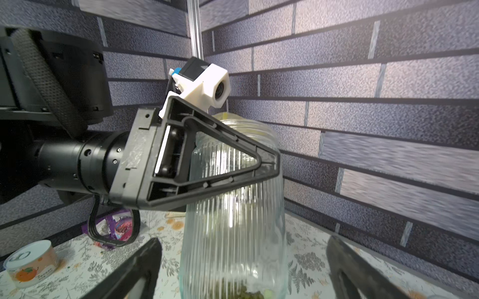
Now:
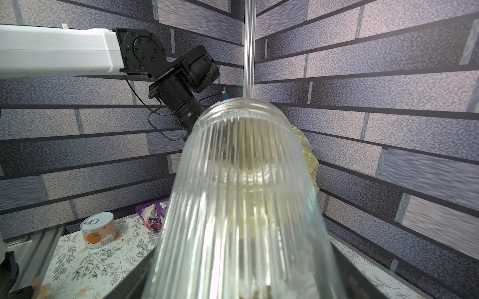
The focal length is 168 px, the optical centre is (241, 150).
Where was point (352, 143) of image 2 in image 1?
[298, 130]
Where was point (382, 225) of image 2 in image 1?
[326, 197]
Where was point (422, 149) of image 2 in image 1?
[349, 130]
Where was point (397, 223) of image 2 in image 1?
[337, 193]
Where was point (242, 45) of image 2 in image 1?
[187, 37]
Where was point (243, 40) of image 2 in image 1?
[188, 31]
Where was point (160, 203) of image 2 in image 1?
[113, 217]
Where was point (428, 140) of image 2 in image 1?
[352, 122]
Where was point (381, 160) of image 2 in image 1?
[321, 142]
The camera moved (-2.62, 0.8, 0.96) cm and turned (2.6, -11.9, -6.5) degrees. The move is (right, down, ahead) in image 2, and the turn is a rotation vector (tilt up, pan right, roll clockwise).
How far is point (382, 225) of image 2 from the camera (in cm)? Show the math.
In image 1: (326, 197)
Lens distortion: small
Without the rotation = (326, 197) rotated by (-2.6, 11.9, 6.5) degrees = (370, 226)
Disparity in x = 370 - 382 = -12 px
Pixels from centre = 370 - 241 = 129 px
Depth = (focal length * move right - pixels from centre * move ahead) / disparity = (168 * (-2.62) - 129 * 0.96) / (-12) = (-440.16 - 123.84) / (-12) = -564 / (-12) = 47.0 cm
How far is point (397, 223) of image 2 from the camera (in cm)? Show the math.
In image 1: (337, 193)
Lens distortion: small, but non-square pixels can throw off triangulation
Depth ≈ 44.5 cm
